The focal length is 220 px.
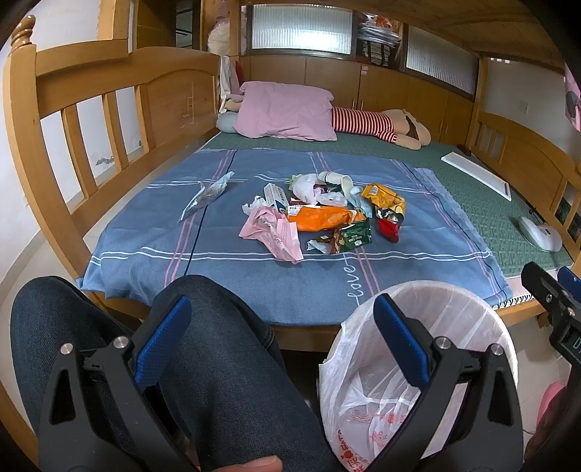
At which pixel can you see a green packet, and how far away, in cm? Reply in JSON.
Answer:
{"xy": [354, 236], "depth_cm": 42.3}

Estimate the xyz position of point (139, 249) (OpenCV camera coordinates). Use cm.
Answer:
(-28.9, 3.3, 39.0)

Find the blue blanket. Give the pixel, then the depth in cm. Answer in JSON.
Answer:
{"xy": [242, 281], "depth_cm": 35.8}

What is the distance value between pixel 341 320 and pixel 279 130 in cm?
89.8

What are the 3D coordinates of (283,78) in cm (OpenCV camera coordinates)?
(1.4, -107.2, 127.5)

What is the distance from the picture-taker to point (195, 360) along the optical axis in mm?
165

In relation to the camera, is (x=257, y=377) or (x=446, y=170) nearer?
(x=257, y=377)

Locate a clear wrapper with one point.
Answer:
(206, 194)

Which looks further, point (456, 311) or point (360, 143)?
point (360, 143)

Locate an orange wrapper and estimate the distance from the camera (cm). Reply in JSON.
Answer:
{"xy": [320, 218], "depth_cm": 42.3}

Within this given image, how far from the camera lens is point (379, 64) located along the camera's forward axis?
1208mm

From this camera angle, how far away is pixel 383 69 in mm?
1133

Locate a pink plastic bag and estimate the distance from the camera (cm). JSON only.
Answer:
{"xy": [272, 232], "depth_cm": 38.6}

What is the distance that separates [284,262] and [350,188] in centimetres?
27.2

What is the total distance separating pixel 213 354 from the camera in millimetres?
172

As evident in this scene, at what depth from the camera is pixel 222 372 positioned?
0.160 meters

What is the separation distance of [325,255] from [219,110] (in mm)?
1110

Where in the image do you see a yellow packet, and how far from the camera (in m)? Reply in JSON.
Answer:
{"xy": [384, 198], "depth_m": 0.484}

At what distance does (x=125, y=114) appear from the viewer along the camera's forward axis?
44.9 centimetres

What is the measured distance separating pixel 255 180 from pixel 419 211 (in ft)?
1.555

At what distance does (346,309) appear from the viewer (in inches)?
12.62

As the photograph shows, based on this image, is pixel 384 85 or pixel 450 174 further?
pixel 384 85

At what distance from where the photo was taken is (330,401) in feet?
0.546
